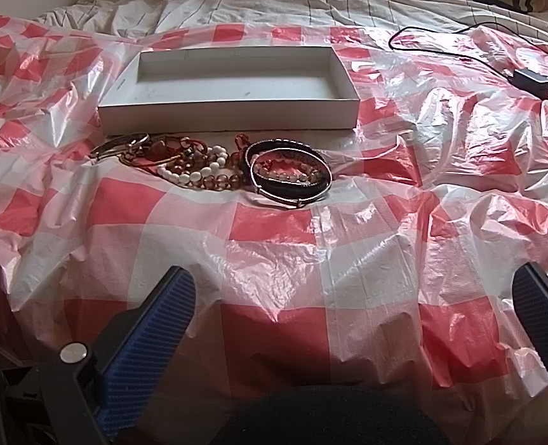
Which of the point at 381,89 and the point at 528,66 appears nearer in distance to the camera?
the point at 381,89

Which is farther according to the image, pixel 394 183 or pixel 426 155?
pixel 426 155

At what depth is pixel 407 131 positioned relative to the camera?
0.388 metres

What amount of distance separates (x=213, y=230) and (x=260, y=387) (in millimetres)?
104

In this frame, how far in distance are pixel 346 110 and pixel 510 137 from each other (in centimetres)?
18.6

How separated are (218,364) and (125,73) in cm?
40.8

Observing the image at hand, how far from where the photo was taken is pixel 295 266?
231 millimetres

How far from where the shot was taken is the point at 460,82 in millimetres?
461

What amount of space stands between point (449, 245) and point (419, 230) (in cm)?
2.4

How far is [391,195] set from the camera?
0.294 meters

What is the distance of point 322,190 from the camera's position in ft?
1.036

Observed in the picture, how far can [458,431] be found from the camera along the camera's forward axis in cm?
18.6

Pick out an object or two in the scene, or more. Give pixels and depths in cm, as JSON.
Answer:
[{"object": "striped white bedsheet", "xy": [352, 6], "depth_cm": 84.8}, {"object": "red-and-white checked plastic sheet", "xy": [479, 219], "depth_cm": 26.9}]

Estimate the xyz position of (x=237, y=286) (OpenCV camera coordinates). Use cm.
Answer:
(-2.1, 3.5, 21.3)

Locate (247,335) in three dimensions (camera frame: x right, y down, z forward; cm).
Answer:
(-1.5, 6.0, 20.1)

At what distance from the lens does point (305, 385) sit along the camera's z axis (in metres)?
0.199

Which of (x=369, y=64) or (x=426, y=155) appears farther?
(x=369, y=64)

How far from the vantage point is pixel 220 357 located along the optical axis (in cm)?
20.4
